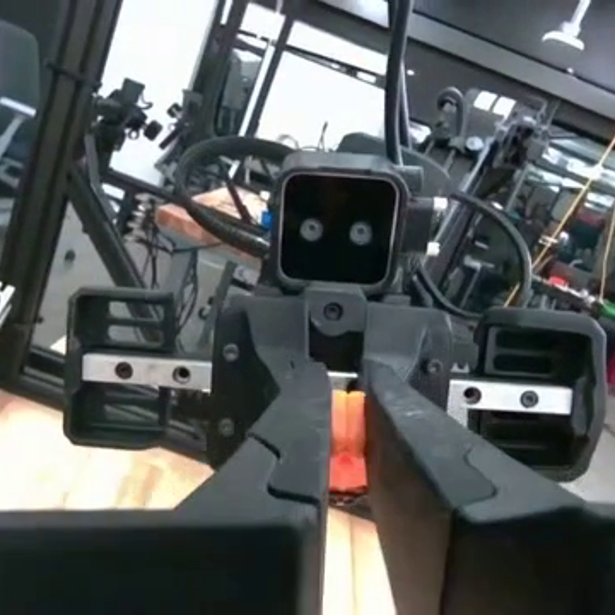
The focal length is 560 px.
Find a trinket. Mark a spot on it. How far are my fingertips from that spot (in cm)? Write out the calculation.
Where the fingertips would meet: at (361, 400), depth ~ 10.9 cm
Trinket: at (349, 448), depth ~ 10.2 cm
Ahead = object depth - fingertip depth = 10.2 - 10.9 = -0.7 cm
Right of the fingertips ~ -0.3 cm
Down from the fingertips ~ 0.8 cm
Straight-line distance = sqrt(ahead**2 + right**2 + down**2) = sqrt((-0.7)**2 + (-0.3)**2 + 0.8**2) = 1.1 cm
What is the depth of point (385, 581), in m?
0.490
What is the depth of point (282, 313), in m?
0.176
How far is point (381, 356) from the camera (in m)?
0.171
